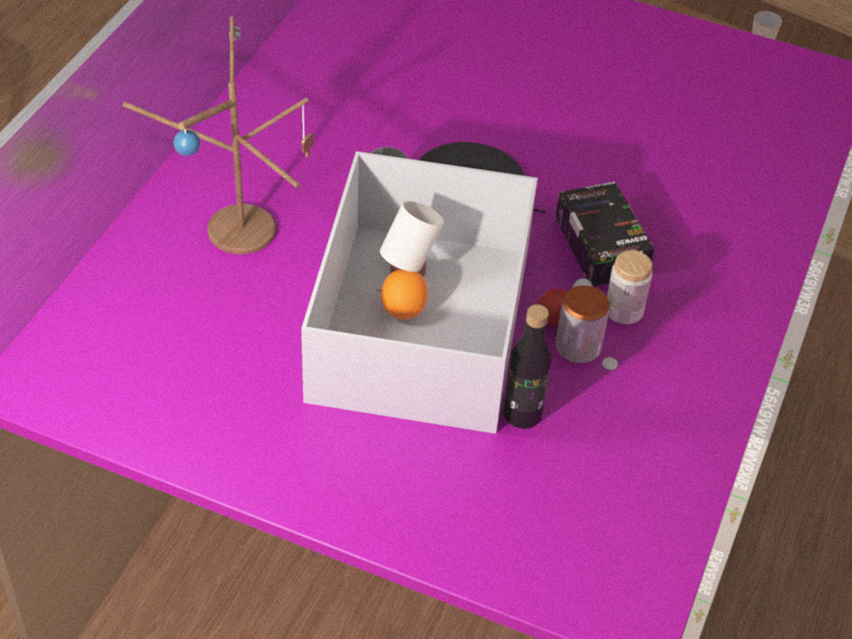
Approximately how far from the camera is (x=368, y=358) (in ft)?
7.063

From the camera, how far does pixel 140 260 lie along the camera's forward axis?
8.025 feet

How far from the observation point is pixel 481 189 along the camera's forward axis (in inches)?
94.71

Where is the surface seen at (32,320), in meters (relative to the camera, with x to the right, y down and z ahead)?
(-0.631, 0.002, 2.345)

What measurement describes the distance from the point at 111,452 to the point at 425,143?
862 millimetres

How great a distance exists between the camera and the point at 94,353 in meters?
2.304

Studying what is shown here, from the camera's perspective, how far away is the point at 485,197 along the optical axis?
95.14 inches

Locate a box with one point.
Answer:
[600, 228]

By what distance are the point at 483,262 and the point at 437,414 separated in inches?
14.09

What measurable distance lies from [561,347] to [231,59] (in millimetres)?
692

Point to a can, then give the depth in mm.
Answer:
[582, 324], 2262 mm

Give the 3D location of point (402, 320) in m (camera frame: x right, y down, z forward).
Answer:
(-0.038, 0.002, 2.376)

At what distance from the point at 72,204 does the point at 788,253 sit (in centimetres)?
121.0

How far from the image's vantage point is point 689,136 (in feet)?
8.940

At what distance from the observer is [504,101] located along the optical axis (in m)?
2.771

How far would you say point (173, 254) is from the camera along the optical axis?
96.79 inches

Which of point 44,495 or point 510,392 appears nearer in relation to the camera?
point 510,392

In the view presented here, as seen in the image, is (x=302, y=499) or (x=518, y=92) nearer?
(x=302, y=499)

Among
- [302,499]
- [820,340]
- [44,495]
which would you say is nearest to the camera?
[302,499]
